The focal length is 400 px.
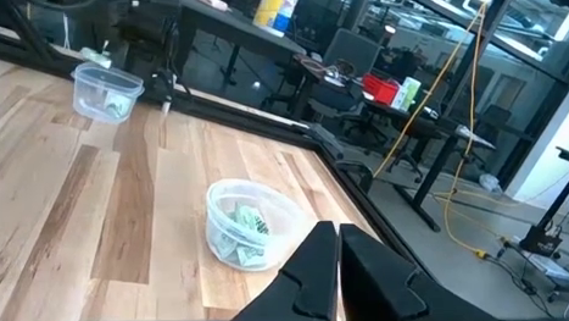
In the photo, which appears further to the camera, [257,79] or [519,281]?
[257,79]

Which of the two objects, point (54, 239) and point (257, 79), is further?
point (257, 79)

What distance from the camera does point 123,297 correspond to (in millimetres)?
309

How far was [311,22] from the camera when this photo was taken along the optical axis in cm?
353.6

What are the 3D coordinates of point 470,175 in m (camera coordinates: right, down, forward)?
(2.283, 0.179, 4.698)

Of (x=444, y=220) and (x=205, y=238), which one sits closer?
(x=205, y=238)

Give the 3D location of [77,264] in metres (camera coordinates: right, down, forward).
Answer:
(-0.166, 0.083, 0.321)

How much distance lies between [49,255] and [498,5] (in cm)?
440.6

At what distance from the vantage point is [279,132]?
82.1 cm

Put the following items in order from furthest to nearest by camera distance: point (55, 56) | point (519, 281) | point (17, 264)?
1. point (519, 281)
2. point (55, 56)
3. point (17, 264)

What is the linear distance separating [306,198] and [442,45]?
12.615ft

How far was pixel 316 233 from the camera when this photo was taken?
3.79 inches

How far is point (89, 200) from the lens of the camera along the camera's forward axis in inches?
15.78

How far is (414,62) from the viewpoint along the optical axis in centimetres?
360.0

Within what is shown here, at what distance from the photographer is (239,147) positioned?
696mm

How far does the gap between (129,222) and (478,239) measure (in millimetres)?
3575

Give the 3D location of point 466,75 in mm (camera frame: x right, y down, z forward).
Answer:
(1745, -819, 3705)

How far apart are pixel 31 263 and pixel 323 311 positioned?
0.320m

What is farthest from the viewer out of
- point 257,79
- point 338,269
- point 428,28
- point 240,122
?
point 428,28

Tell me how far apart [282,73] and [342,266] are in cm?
343.6

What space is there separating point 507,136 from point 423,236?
7.808 ft

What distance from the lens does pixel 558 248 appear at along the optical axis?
11.453ft

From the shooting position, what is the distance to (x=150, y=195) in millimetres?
450
